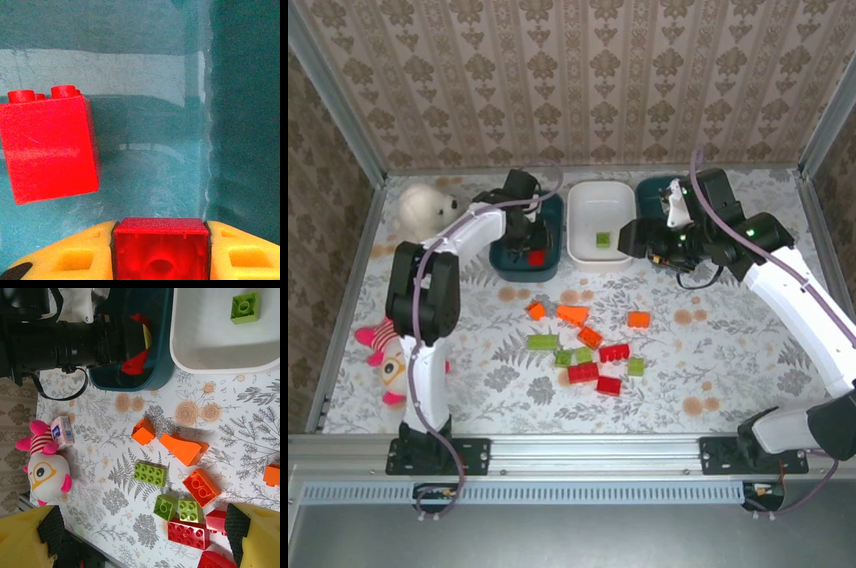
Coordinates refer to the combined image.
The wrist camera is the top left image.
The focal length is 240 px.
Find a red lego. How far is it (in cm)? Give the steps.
Location: (160, 254)
Endpoints: (113, 255), (209, 255)
Apparent size = 209 - 113 = 96 px
Physical size: about 2.8 cm
Distance = focal length * physical size / apparent size = 240 * 2.8 / 96 = 7.0 cm
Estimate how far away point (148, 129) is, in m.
0.128
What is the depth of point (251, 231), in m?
0.110
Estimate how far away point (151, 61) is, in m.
0.125
